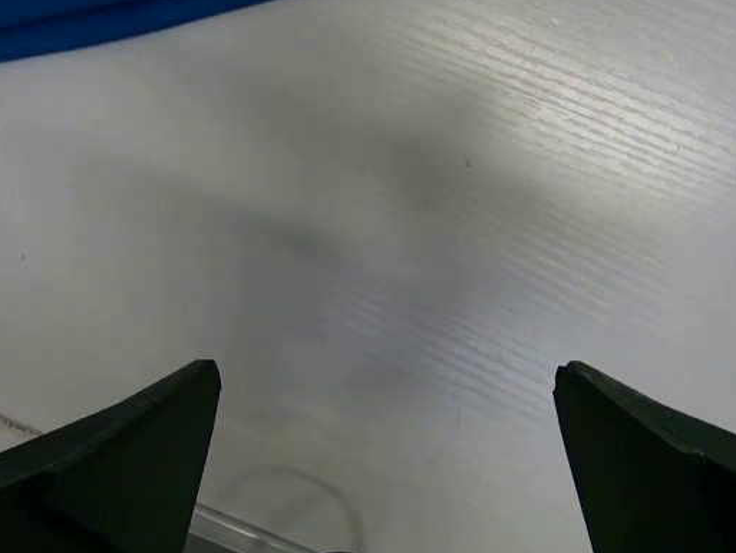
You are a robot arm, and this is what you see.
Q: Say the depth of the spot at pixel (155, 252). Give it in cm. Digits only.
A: 22.6
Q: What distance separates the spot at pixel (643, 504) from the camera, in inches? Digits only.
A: 3.7
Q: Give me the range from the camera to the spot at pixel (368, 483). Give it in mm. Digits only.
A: 242
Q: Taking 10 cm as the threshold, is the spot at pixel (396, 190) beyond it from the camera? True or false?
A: true
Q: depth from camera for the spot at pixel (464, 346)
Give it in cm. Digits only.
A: 21.9
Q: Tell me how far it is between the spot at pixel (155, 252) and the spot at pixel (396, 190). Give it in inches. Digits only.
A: 3.9
